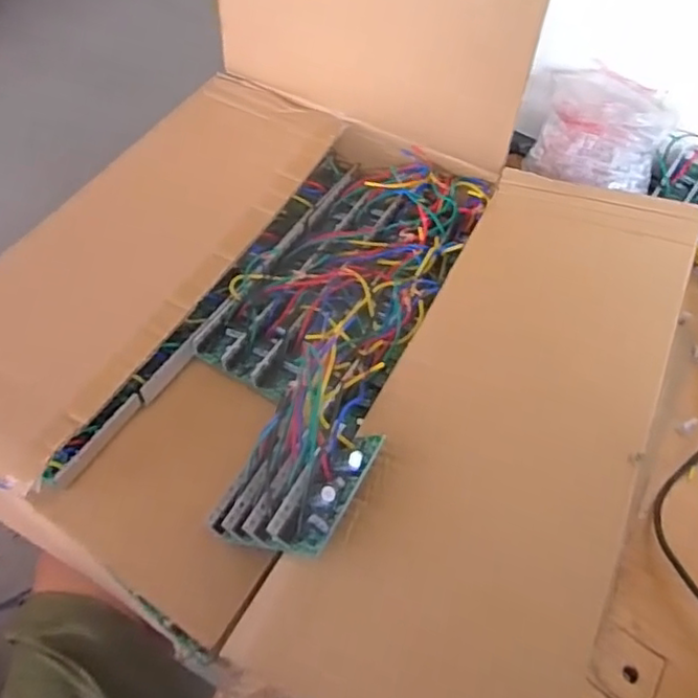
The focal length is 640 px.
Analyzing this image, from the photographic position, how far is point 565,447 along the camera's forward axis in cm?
41.4

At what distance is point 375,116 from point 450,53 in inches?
4.50

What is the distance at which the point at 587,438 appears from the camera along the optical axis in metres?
0.413

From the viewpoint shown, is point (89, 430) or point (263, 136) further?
point (263, 136)

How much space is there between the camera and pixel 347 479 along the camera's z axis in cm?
40.7

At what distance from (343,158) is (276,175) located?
0.422 feet

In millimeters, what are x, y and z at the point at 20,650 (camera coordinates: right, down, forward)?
(-278, 247, 612)

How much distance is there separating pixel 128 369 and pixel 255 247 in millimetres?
166

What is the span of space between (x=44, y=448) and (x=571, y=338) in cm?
37.8

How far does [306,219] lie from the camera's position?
635 mm

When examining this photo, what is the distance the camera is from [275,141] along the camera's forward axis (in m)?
0.612

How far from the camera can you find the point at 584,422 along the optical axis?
42.0cm

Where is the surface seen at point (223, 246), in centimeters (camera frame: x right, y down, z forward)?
(-11.2, -9.6, 57.3)

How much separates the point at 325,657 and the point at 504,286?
28.3 centimetres

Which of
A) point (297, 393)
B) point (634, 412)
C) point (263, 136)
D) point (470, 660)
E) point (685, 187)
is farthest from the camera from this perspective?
point (685, 187)

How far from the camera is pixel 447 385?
1.509 feet

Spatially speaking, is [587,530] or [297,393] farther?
[297,393]

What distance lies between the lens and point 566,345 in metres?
0.461

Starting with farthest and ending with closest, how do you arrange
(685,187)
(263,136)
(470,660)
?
(685,187), (263,136), (470,660)

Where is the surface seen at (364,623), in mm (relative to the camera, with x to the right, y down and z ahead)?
(10, 145, 384)

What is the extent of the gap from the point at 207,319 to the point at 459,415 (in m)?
0.241

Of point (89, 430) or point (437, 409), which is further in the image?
point (89, 430)

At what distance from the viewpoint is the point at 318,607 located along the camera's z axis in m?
0.391
